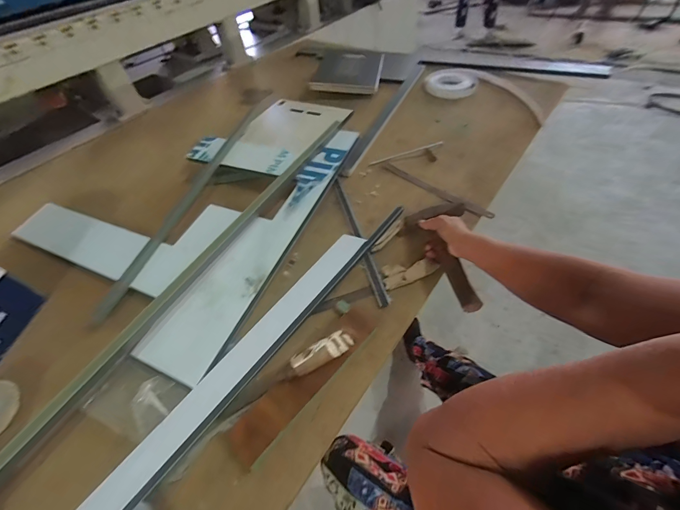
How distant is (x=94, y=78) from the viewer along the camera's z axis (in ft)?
3.59

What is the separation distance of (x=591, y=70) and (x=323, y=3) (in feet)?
4.50

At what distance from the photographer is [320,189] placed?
26.65 inches

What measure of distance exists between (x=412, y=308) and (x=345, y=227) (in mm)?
231

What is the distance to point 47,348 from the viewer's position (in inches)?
21.22

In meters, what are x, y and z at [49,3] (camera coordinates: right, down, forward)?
(-0.839, -0.725, 0.884)

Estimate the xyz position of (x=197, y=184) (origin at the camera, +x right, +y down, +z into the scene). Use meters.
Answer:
(-0.391, -0.193, 0.842)

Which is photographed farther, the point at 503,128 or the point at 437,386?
the point at 503,128

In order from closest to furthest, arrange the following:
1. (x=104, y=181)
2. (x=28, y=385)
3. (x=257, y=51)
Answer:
1. (x=28, y=385)
2. (x=104, y=181)
3. (x=257, y=51)

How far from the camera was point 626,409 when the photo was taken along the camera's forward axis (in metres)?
0.17

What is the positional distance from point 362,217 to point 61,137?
1334 millimetres

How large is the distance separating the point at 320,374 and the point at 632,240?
171.1cm

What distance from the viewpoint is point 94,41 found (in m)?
0.82

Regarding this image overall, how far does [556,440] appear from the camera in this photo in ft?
0.63

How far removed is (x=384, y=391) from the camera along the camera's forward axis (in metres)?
0.99

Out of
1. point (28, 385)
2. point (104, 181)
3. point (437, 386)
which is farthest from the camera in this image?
point (104, 181)

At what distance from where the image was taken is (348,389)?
48.0 centimetres

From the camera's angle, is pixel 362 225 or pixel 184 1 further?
pixel 184 1

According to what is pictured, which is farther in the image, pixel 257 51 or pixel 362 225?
pixel 257 51

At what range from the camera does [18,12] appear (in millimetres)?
848

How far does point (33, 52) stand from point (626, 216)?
2245 mm

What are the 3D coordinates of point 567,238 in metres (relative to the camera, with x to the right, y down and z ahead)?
(1.068, -0.076, 1.439)

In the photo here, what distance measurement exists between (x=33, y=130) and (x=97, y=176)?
0.59 m
